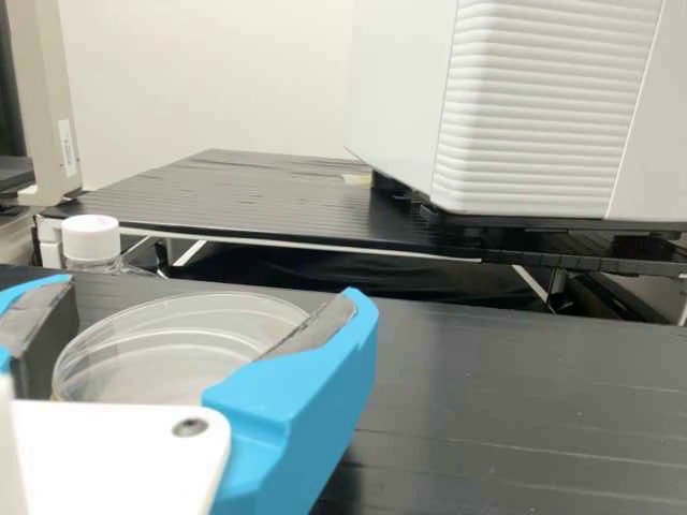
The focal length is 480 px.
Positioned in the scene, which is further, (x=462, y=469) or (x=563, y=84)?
(x=563, y=84)

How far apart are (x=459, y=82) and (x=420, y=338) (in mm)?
192

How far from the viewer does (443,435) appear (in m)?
0.17

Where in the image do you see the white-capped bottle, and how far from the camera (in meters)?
(91, 240), 0.365 meters

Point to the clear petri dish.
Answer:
(177, 348)

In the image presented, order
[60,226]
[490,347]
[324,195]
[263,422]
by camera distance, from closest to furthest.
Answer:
[263,422] → [490,347] → [60,226] → [324,195]

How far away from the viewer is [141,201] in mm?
512

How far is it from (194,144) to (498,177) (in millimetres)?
865

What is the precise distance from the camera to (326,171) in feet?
2.63

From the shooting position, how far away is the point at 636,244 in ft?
1.48

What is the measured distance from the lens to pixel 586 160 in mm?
347

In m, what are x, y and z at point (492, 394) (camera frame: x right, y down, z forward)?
(0.061, 0.056, 0.198)

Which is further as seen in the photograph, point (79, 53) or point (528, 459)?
point (79, 53)

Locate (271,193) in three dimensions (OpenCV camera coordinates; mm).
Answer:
(-90, -79, 601)

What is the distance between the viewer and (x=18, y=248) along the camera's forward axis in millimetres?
456

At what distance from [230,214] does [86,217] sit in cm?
13.6

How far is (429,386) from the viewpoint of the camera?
20.0cm

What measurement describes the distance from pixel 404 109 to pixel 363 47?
21.7 cm

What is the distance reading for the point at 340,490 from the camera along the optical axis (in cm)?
14.5
